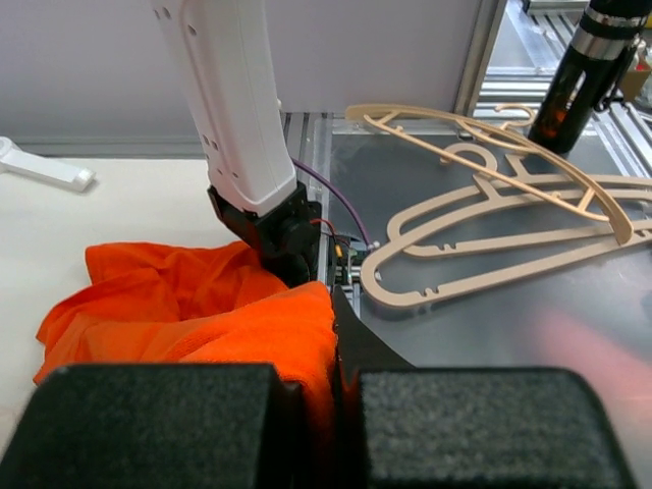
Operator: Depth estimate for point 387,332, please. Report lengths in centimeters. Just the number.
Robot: 41.7
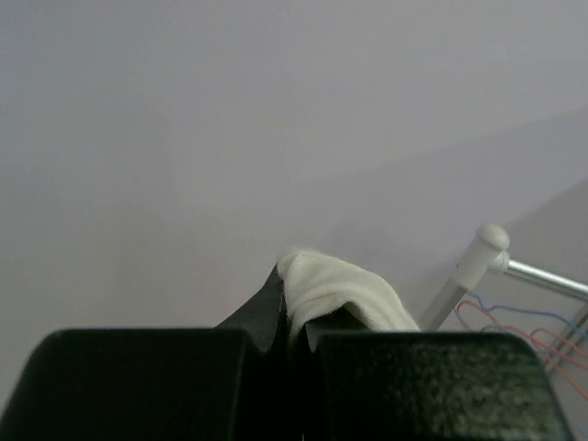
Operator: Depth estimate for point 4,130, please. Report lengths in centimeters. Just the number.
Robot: 36.9
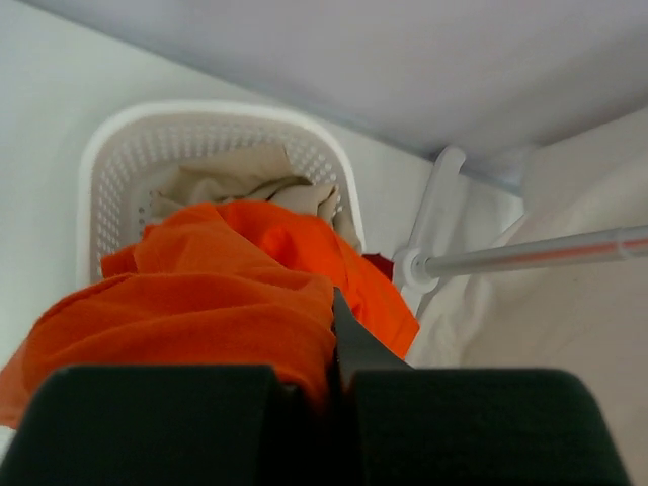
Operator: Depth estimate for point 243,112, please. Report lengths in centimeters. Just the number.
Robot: 36.3
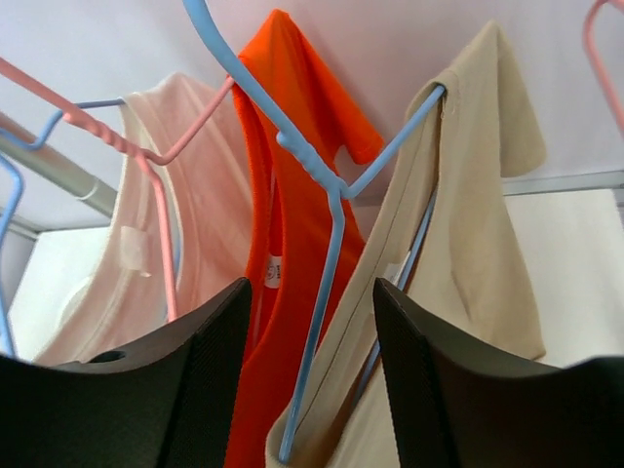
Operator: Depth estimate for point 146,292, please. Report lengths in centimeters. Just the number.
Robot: 24.7
